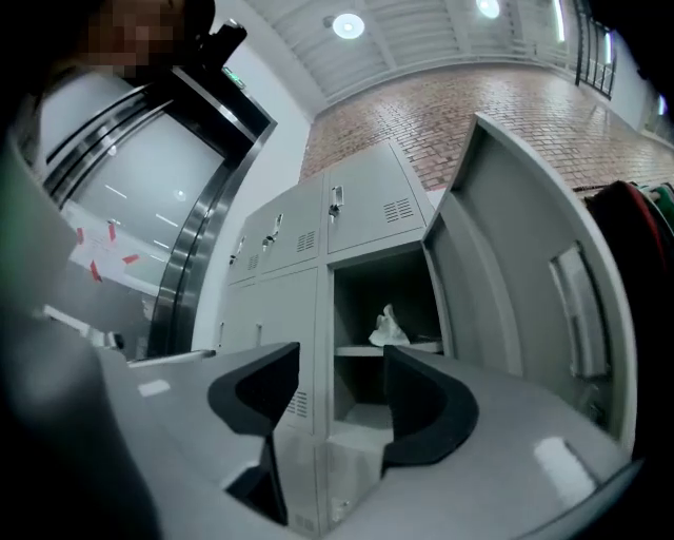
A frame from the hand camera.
Query: What's the spatial distance between the spot at pixel (257, 231) and the spot at pixel (410, 265) in cm?
Result: Approx. 66.5 centimetres
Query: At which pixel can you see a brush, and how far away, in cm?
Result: Brush not visible
Query: At which pixel can you see any bag, and how far away, in cm?
Result: (388, 329), 33.3 centimetres
